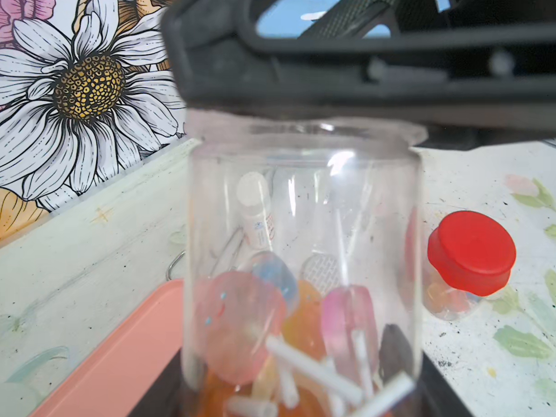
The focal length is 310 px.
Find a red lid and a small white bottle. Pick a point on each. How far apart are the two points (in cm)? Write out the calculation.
Red lid: pixel (472, 248), depth ≈ 27.3 cm
Small white bottle: pixel (254, 197), depth ≈ 5.9 cm
Offset in the image plane ≈ 17.2 cm
Depth offset = 27.3 - 5.9 = 21.4 cm
Straight-line distance = √(offset in the image plane² + depth offset²) = √(17.2² + 21.4²) = 27.5 cm
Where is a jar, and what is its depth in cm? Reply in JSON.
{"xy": [278, 210], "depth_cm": 5.8}
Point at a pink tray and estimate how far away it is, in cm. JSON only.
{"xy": [90, 404], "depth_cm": 29.3}
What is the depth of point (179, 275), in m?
0.385
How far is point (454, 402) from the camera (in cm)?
6.5
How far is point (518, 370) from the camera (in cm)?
29.6
